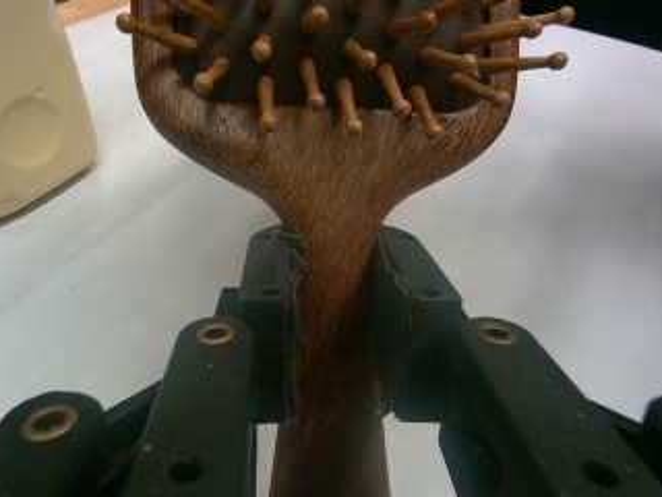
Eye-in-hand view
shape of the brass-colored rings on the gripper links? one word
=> Round
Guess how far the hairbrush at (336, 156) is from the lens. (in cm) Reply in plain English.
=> 8.3 cm from the camera.
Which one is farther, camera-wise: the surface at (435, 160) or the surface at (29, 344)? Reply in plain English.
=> The surface at (29, 344) is farther.
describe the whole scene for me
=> A dark two-jaw gripper is closed around the neck of a wooden paddle hairbrush with wooden bristles. The brush is above a whitish surface. Part of a cream-colored object shows at the left edge, and the top right corner is dark.
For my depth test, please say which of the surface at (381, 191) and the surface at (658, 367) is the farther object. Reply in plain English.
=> Farther: the surface at (658, 367)
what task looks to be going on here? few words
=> gripping a hairbrush by its handle
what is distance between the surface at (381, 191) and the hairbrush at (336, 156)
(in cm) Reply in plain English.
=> I get 1.1 cm.
